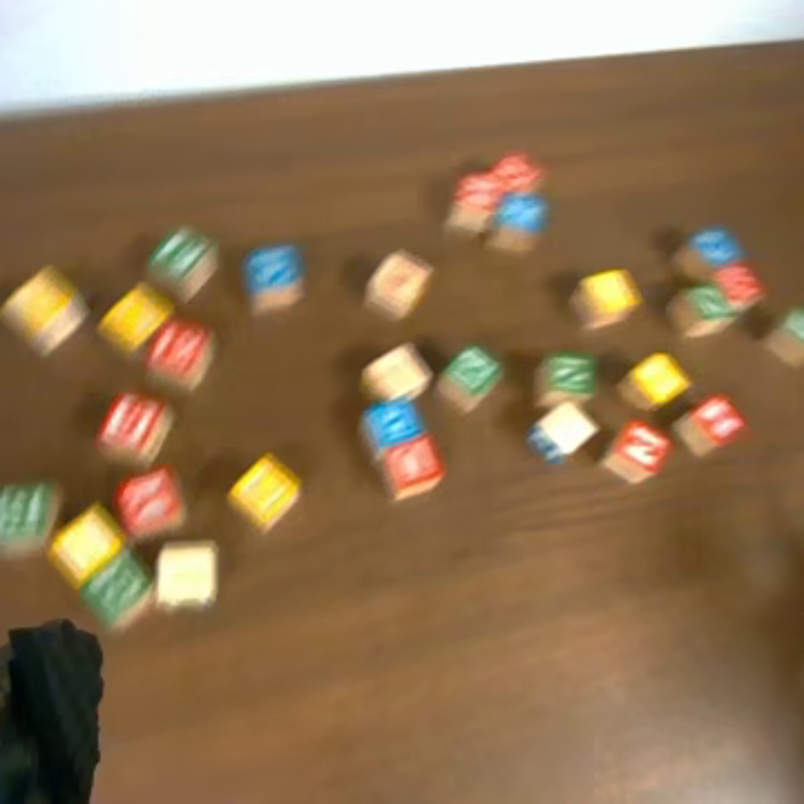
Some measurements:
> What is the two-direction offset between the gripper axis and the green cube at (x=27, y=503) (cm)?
left by 25.6 centimetres, down by 17.4 centimetres
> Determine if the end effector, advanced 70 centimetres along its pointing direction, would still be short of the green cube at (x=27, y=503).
no
